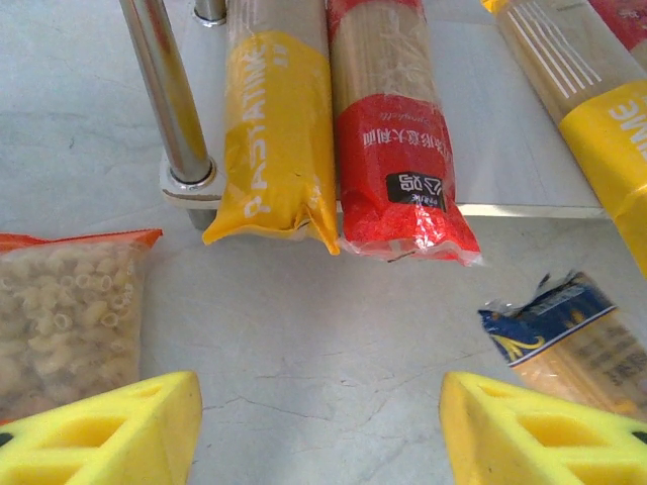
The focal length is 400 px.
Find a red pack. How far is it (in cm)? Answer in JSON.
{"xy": [394, 152], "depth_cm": 23.3}
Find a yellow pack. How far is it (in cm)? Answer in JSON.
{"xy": [273, 152], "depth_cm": 21.1}
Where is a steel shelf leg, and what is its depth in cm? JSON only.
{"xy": [167, 101], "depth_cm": 19.1}
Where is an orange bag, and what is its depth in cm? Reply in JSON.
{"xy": [66, 303], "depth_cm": 23.4}
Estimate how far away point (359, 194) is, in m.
0.230
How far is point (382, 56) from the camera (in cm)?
27.9
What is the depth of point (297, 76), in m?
0.250
